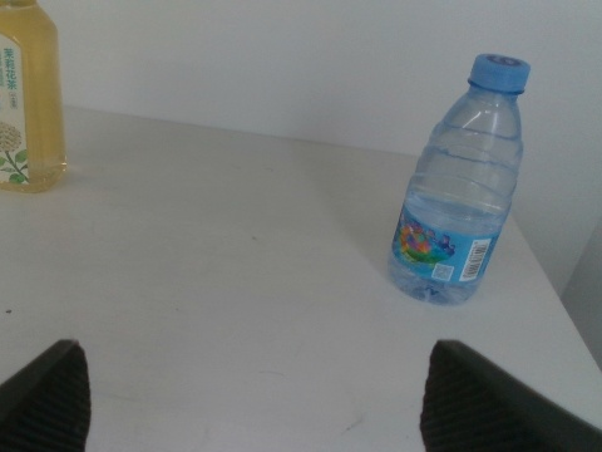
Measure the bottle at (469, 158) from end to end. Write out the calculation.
True size ~ 16.5 cm
Endpoints: (430, 301), (498, 55)
Apparent size = sqrt((498 - 430)**2 + (301 - 55)**2) = 255 px
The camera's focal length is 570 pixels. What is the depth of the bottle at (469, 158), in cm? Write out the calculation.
Depth = focal length * true size / apparent size = 570 * 16.5 / 255 = 36.9 cm
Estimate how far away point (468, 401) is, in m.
0.099
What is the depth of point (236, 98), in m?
0.621
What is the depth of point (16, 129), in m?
0.432
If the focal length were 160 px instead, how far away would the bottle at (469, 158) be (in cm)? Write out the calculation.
Depth = focal length * true size / apparent size = 160 * 16.5 / 255 = 10.4 cm
